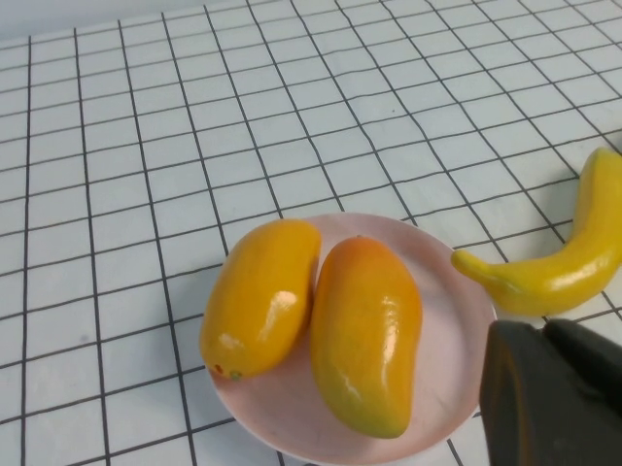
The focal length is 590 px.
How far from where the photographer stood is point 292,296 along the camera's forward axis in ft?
1.139

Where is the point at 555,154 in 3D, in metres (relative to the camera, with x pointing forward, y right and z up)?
(0.483, 0.202, 0.070)

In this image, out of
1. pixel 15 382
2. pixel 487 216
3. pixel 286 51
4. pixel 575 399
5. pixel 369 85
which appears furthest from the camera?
pixel 286 51

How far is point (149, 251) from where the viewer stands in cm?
44.4

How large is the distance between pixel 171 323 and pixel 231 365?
0.084 metres

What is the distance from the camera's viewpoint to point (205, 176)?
19.40 inches

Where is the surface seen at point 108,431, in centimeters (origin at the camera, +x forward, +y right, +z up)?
(35.6, -12.0, -11.5)

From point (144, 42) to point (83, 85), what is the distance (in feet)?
0.287

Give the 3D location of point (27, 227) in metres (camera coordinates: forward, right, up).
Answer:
(0.468, -0.221, 0.011)

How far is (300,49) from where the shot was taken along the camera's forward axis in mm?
604

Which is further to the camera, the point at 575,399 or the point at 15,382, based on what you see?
the point at 15,382

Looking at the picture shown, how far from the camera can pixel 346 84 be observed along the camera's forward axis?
560mm

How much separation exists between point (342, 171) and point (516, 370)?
0.403 m

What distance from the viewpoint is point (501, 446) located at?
2.67 inches

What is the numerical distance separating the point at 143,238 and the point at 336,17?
1.116 feet

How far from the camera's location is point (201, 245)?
44.5 cm

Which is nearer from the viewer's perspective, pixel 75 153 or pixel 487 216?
pixel 487 216

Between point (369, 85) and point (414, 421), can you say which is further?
point (369, 85)

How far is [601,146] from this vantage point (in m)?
0.485

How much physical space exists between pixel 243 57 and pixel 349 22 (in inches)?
4.83

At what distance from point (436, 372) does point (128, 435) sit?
0.191m

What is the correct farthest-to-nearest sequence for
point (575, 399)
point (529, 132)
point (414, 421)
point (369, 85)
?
point (369, 85), point (529, 132), point (414, 421), point (575, 399)

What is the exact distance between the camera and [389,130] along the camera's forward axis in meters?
0.514
